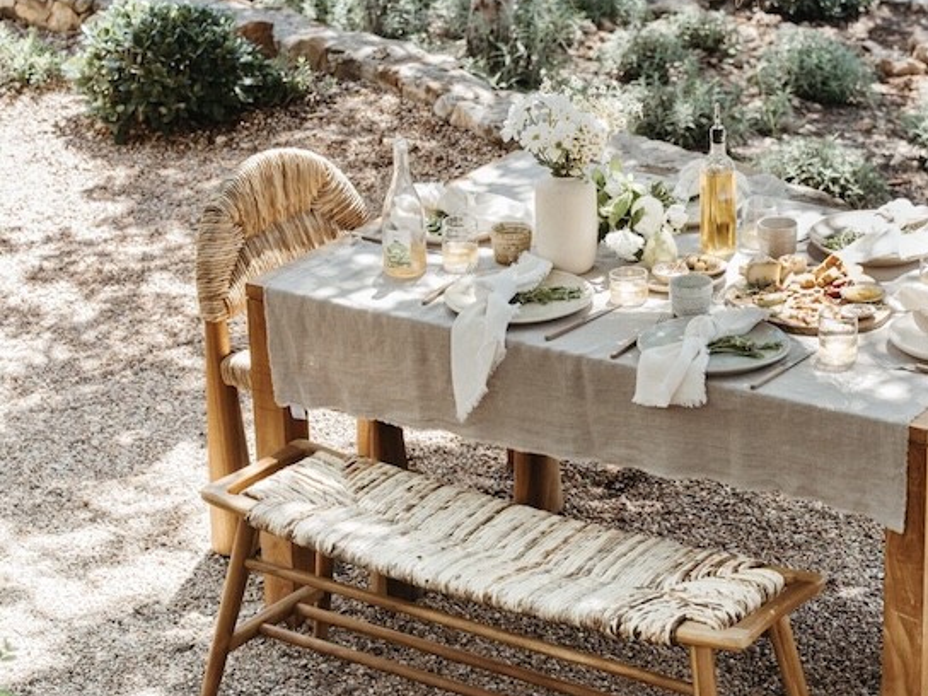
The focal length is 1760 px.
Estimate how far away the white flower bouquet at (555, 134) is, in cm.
407.4
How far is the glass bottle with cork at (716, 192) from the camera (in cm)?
427.0
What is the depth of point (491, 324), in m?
3.750
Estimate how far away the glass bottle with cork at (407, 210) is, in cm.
412.1
